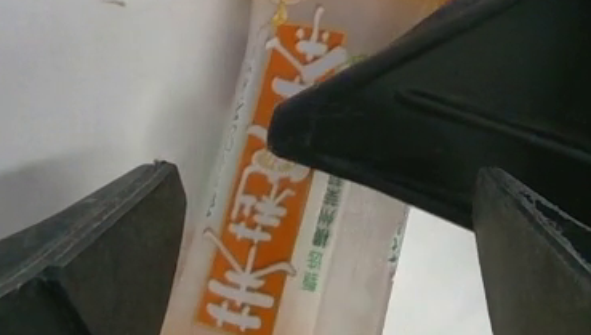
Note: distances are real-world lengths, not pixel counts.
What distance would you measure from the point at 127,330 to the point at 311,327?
0.06m

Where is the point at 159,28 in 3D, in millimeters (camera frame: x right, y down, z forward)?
(-39, -41, 203)

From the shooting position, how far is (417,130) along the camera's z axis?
159mm

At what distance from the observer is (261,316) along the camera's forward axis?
0.17m

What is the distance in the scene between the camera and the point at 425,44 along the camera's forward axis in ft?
0.51

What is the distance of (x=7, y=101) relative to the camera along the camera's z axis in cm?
17.5

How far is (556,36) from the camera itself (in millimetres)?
146

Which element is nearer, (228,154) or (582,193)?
(582,193)

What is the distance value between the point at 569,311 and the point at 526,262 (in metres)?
0.02

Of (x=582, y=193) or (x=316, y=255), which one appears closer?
(x=582, y=193)

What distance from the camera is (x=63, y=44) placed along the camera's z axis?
18.3 cm

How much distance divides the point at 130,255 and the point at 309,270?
59 millimetres

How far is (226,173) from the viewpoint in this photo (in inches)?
7.05

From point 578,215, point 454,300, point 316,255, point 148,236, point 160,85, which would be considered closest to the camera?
point 148,236

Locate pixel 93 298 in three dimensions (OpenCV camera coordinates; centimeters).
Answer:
(-2.9, 1.9, 10.6)

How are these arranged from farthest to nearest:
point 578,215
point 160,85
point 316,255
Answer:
point 160,85
point 316,255
point 578,215

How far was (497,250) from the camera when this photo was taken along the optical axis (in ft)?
0.41

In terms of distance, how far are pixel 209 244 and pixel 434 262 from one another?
178 millimetres

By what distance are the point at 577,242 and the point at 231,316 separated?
94 millimetres

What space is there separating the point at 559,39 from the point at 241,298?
94 mm

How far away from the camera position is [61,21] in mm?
182

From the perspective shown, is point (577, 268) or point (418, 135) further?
point (418, 135)

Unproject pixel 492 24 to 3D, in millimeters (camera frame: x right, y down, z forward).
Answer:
(44, -32, 149)
